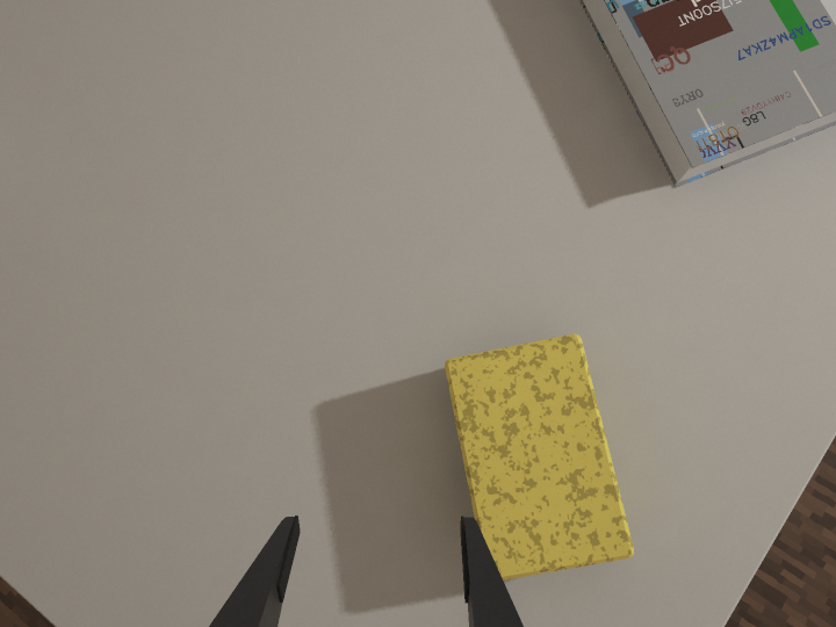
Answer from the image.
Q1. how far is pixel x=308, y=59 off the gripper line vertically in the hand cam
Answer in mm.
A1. 68 mm up.

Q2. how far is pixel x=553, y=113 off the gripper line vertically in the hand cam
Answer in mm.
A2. 41 mm up.

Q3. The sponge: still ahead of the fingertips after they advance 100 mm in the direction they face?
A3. Yes.

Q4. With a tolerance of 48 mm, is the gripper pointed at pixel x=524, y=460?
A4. No.

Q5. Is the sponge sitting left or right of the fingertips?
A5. Right.

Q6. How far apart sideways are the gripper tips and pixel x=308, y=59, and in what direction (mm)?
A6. 67 mm left.

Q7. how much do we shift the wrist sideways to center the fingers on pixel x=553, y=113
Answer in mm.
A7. 85 mm right.

